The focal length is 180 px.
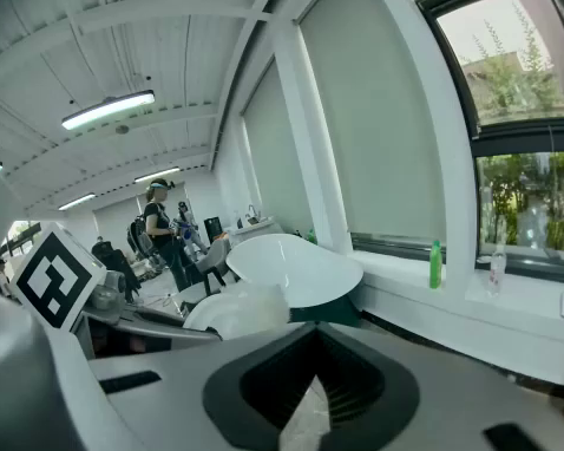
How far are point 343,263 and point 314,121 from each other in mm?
1025

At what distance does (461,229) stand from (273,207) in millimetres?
2177

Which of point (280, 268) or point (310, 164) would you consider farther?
point (280, 268)

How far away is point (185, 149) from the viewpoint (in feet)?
14.073

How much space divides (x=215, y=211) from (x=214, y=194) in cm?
52.7

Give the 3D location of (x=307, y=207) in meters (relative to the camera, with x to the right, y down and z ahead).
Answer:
(0.238, -0.177, 1.683)

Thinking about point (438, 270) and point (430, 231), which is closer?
point (438, 270)

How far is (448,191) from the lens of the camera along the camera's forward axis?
0.471 metres

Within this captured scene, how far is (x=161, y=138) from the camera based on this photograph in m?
3.356

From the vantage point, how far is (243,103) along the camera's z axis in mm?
2402

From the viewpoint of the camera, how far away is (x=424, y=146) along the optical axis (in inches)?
25.20

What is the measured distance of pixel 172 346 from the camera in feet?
0.413

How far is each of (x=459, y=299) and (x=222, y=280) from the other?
4.956 feet

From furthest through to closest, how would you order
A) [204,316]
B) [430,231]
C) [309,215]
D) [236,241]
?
1. [236,241]
2. [309,215]
3. [430,231]
4. [204,316]

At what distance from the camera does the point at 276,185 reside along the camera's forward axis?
7.170 feet

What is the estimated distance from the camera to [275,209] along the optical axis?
2420 mm

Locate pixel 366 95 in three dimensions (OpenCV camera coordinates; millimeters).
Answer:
(452, -769, 834)

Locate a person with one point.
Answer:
[158, 223]
